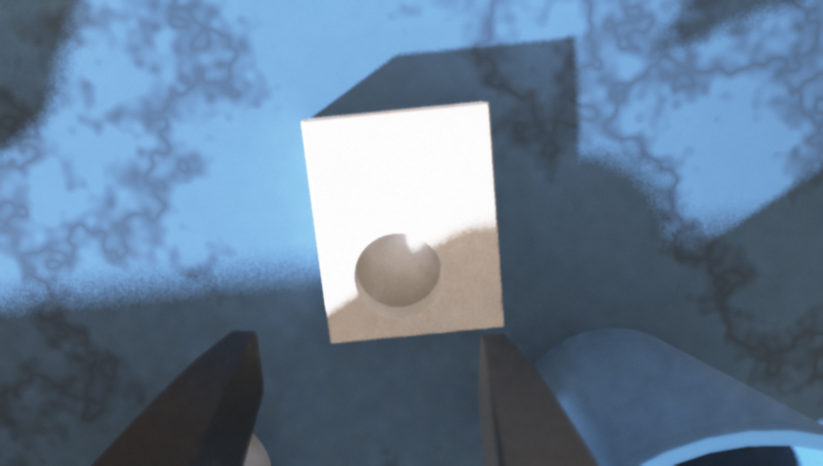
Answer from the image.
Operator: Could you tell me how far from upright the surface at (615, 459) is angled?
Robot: 9 deg
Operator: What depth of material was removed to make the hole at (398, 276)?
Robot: 1.0 cm
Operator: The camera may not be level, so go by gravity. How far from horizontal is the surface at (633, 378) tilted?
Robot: 81 deg
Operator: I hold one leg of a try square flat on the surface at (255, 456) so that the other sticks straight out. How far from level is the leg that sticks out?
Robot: 10 deg
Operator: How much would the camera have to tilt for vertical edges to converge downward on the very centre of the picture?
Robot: 13 deg
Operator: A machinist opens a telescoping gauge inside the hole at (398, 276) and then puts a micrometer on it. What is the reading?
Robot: 2.5 cm
